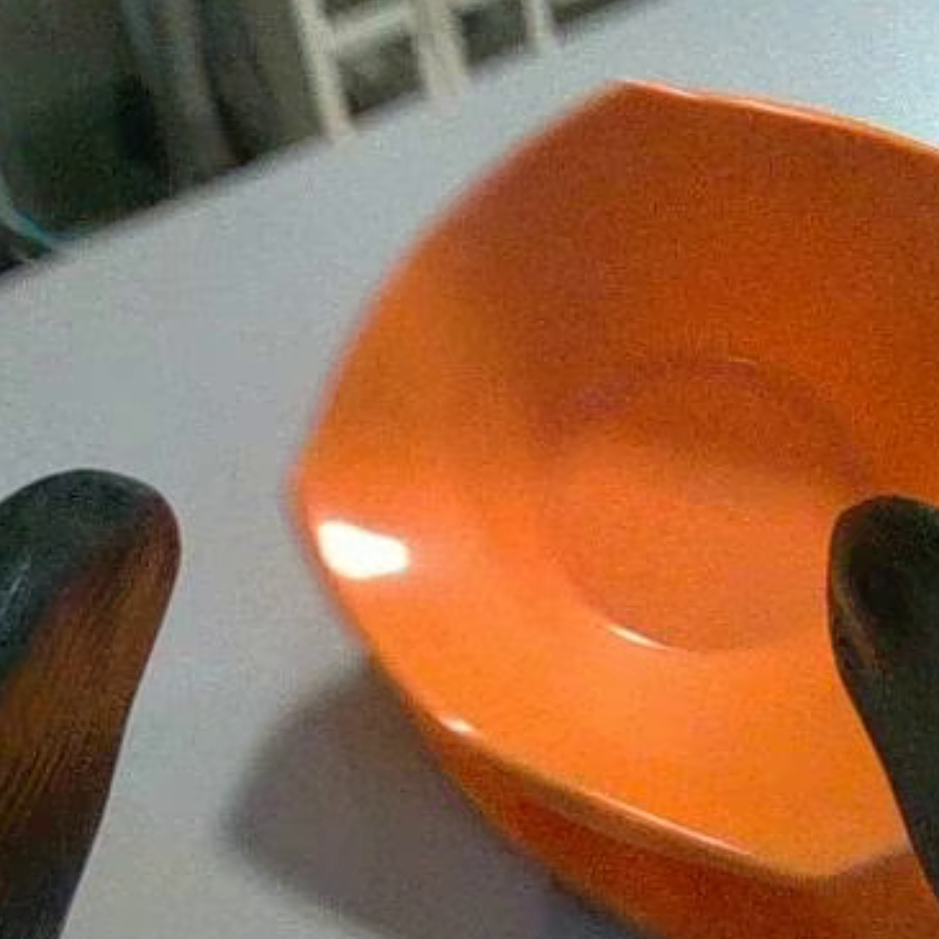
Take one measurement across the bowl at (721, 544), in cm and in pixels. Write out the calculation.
Real span ≈ 18.4 cm
Edge pixels: (590, 893), (876, 132)
Apparent span = sqrt((876 - 590)^2 + (893 - 132)^2) = 813 px
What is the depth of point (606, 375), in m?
0.285
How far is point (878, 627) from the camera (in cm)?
9.3
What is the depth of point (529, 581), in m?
0.268
